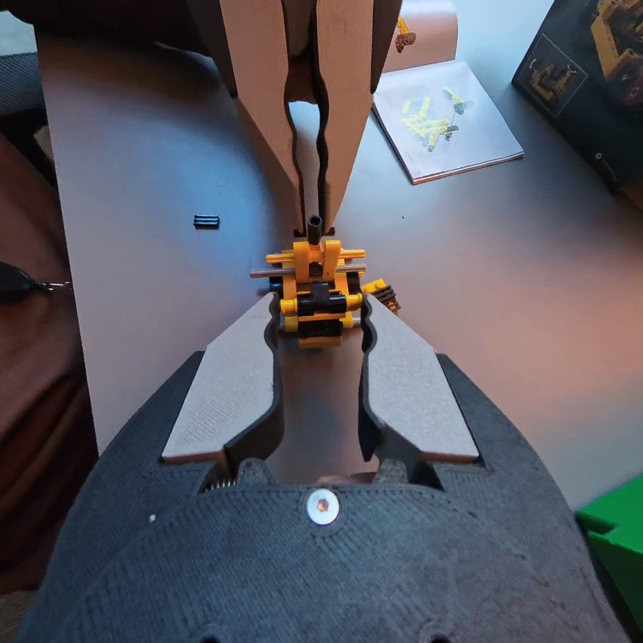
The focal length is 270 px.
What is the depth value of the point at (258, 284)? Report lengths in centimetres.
17.5cm
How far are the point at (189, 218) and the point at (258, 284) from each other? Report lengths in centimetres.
7.0cm
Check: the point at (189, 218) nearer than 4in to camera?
nope
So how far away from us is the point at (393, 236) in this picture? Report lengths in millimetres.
192mm
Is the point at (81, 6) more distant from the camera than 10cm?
yep
